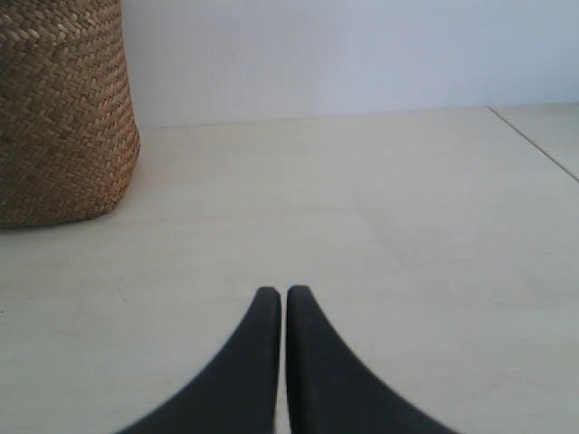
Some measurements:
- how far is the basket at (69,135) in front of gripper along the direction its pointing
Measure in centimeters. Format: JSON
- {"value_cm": 31.8}
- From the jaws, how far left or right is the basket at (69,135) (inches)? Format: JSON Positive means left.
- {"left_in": 7.9}
